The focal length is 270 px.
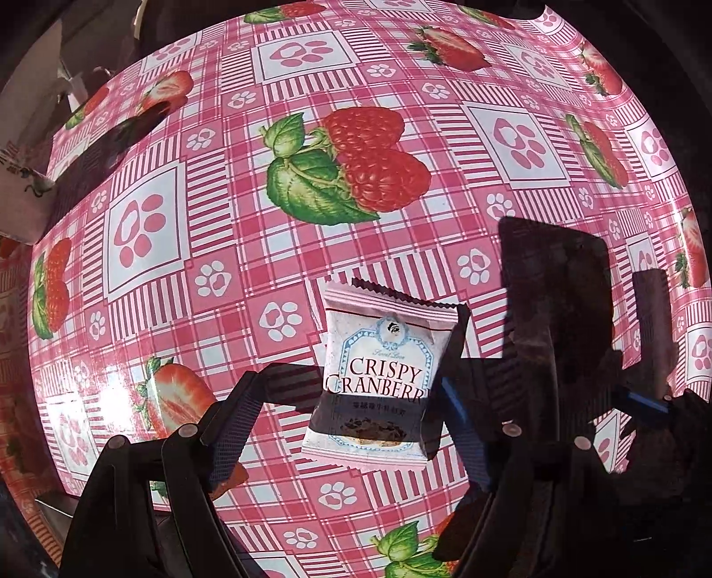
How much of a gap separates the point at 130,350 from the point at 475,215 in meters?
0.204

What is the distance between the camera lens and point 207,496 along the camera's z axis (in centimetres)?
4.6

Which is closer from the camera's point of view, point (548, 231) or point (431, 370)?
point (431, 370)

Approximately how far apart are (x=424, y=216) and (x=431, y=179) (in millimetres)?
24

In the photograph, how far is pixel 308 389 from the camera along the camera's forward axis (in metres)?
0.119

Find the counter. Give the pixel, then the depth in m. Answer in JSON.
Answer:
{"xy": [214, 248], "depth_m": 0.124}

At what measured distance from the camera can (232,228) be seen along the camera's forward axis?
0.125m

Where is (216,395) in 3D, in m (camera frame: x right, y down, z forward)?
(-0.065, 0.045, 0.116)

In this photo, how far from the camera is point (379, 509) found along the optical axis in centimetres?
11.3

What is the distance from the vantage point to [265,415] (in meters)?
0.117

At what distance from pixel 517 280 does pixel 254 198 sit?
0.144 meters

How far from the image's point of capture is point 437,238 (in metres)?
0.128

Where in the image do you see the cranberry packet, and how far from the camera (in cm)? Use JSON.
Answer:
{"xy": [378, 383], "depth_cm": 10.4}

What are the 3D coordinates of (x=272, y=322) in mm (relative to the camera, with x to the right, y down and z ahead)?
(-35, 9, 122)

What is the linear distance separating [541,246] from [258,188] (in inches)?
6.37

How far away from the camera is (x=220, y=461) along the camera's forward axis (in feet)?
0.211

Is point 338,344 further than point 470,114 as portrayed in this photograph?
No

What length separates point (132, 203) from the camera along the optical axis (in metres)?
0.124

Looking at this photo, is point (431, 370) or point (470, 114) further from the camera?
point (470, 114)
